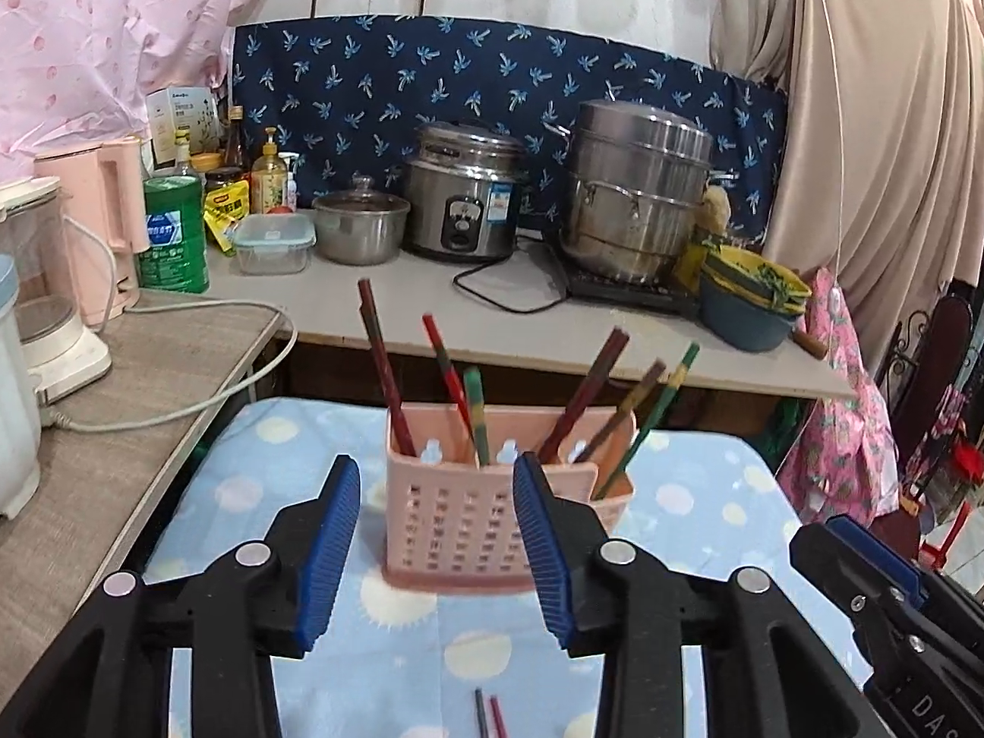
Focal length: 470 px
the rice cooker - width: 0.226 m
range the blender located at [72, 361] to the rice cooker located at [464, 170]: 0.701 m
